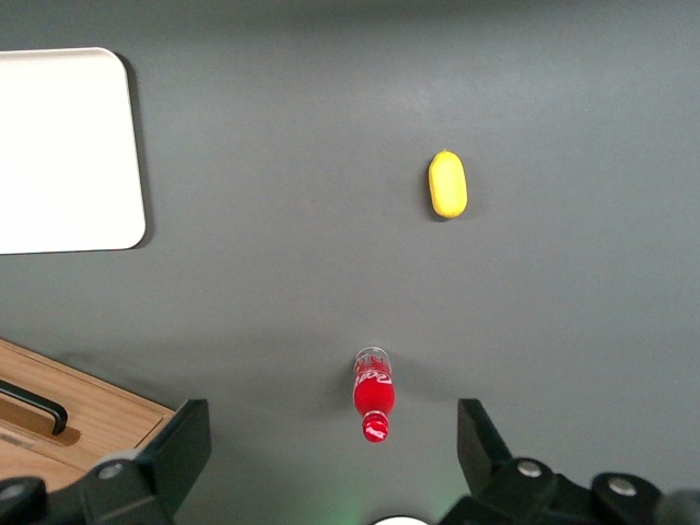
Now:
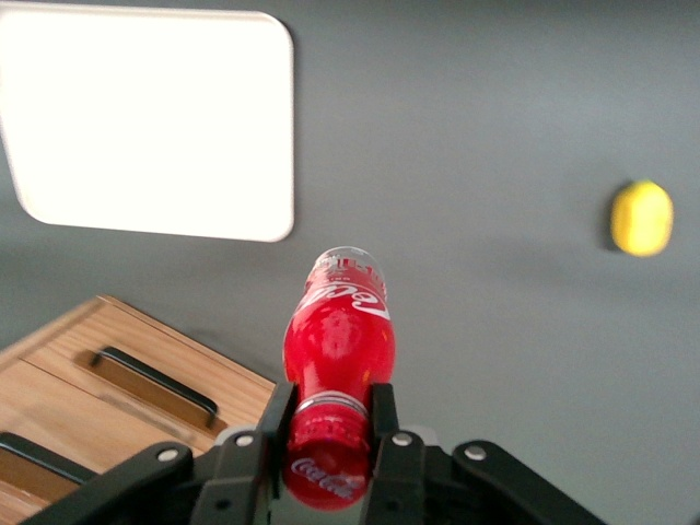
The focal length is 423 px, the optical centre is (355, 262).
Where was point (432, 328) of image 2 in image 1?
[293, 319]
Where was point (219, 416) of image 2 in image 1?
[72, 425]
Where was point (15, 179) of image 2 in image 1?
out of view
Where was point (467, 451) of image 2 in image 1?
on the gripper
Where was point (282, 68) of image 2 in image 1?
[120, 93]
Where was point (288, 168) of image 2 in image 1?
[136, 180]
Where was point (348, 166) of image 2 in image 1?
[189, 172]
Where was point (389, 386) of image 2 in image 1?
on the gripper
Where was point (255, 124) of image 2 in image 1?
[102, 143]
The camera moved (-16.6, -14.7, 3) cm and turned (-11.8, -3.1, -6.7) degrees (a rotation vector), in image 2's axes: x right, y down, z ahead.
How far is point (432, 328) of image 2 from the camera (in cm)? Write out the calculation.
Match in image 1: (293, 319)
Lens distortion: small
With the camera's turn undone = (293, 319) rotated by (11.8, 3.1, 6.7) degrees = (315, 225)
Parallax in x = 315 - 432 = -117 px
Pixels from centre = 315 - 355 = -40 px
Depth = (focal length · move right - pixels from centre · move ahead) / parallax = (423 · (-16.6) - (-40) · 3) / (-117) = (-7021.8 - (-120)) / (-117) = -6901.8 / (-117) = 59.0 cm
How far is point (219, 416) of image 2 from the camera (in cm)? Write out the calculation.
Match in image 1: (72, 425)
Lens distortion: small
With the camera's turn undone = (72, 425) rotated by (11.8, 3.1, 6.7) degrees = (105, 298)
Parallax in y = 298 - 416 = -118 px
Pixels from centre = 298 - 262 = 36 px
Depth = (focal length · move down - pixels from centre · move ahead) / parallax = (423 · (-14.7) - 36 · 3) / (-118) = (-6218.1 - 108) / (-118) = -6326.1 / (-118) = 53.6 cm
